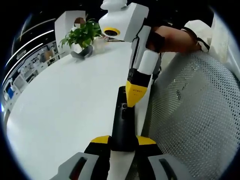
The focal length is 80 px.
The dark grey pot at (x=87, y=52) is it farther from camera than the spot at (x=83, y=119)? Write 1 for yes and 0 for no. 1
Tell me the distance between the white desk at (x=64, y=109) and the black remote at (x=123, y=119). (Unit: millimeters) Approx. 163 mm.
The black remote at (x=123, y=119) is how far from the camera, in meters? Approx. 0.132 m.
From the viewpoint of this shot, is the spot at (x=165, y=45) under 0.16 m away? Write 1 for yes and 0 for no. 1
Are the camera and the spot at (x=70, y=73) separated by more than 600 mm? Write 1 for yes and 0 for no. 0
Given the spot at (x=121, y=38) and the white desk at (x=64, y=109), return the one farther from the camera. The white desk at (x=64, y=109).
